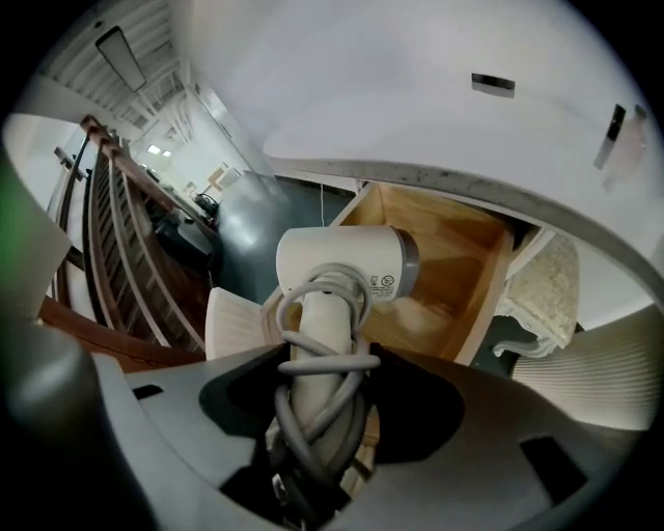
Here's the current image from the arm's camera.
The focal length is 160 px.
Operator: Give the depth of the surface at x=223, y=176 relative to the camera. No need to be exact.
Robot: 12 feet
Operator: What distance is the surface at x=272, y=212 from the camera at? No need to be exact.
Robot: 5 feet
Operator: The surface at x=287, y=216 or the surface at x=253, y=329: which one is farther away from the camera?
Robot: the surface at x=287, y=216
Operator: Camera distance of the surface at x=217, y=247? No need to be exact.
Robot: 5 feet
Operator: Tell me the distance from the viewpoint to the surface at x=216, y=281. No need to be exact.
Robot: 4 feet
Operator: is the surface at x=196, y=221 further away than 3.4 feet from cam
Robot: yes
